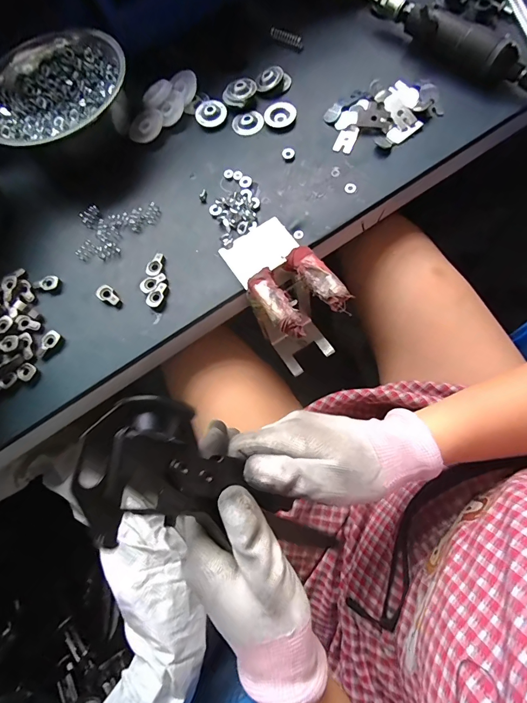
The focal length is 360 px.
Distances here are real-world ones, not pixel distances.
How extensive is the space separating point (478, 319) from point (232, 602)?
15.60 inches

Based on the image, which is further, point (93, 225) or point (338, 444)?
point (93, 225)

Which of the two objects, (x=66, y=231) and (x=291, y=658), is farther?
(x=66, y=231)

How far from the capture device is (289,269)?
355 mm

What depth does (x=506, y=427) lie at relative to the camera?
11.42 inches

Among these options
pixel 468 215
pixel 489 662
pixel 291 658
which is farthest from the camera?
pixel 468 215

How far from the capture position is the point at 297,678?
0.659ft

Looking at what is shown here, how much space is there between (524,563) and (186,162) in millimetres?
487

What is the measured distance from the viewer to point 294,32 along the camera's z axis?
487mm

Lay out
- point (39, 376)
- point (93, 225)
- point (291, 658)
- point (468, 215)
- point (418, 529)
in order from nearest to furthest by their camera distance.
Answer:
1. point (291, 658)
2. point (418, 529)
3. point (39, 376)
4. point (93, 225)
5. point (468, 215)

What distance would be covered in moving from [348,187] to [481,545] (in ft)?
1.169

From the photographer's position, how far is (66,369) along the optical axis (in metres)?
0.372

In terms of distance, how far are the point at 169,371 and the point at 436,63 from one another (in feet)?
1.678

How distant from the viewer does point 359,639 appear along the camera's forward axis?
12.48 inches

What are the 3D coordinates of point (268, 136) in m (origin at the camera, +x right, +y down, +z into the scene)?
(0.006, -0.265, 0.438)

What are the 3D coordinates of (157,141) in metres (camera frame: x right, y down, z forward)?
(-0.137, -0.273, 0.462)

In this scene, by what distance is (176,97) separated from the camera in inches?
18.05

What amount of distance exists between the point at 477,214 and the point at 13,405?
86.0cm

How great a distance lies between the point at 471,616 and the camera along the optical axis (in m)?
0.200

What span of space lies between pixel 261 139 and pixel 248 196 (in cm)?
9.0

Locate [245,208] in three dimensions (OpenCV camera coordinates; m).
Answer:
(-0.020, -0.159, 0.397)

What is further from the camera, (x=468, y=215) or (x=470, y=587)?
(x=468, y=215)

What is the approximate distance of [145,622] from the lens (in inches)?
13.75
